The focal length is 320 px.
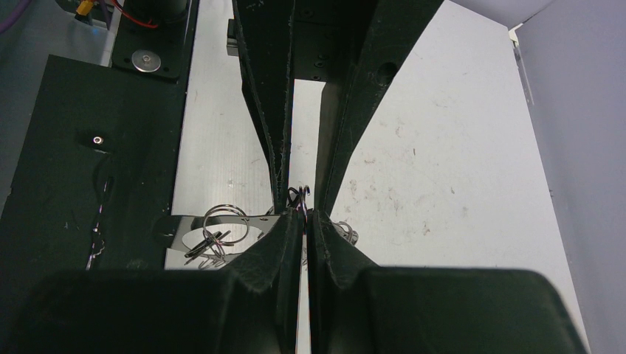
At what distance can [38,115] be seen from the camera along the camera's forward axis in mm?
304

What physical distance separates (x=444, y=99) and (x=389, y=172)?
21.9cm

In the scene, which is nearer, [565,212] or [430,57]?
[430,57]

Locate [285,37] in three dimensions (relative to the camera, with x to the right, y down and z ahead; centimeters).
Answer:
(-0.9, -4.7, 10.8)

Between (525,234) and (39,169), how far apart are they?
0.706 m

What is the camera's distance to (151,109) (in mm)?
353

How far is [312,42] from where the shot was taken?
0.138m

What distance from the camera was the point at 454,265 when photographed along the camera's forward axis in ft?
1.568

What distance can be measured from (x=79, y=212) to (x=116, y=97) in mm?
126

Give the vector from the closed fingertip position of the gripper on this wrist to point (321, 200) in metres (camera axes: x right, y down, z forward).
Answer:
(0.008, -0.007, 0.003)

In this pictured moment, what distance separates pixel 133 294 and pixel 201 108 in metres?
0.379

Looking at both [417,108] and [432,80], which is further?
[432,80]

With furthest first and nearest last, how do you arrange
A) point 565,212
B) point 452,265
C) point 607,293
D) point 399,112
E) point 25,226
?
point 565,212, point 607,293, point 399,112, point 452,265, point 25,226

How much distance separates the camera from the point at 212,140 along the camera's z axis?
0.375 m

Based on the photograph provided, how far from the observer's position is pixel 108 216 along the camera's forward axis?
0.305 m

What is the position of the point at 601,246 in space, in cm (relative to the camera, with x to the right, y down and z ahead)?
(54.6, 13.2, 59.4)

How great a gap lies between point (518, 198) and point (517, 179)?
3.9 centimetres

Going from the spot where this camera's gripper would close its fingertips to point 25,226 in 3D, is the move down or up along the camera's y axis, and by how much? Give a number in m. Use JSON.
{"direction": "down", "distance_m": 0.026}

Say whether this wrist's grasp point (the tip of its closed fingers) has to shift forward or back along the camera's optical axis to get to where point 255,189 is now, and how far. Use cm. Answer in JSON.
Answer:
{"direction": "forward", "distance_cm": 23.0}

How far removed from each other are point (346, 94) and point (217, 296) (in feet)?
0.338

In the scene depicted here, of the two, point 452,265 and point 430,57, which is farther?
point 430,57

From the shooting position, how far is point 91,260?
0.950 ft

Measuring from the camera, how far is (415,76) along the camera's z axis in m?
0.572

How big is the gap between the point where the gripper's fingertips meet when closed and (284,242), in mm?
46

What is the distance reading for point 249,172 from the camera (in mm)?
383

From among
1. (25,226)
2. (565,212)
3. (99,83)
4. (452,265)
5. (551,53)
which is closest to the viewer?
(25,226)

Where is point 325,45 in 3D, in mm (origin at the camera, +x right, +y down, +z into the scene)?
(7, -57, 140)
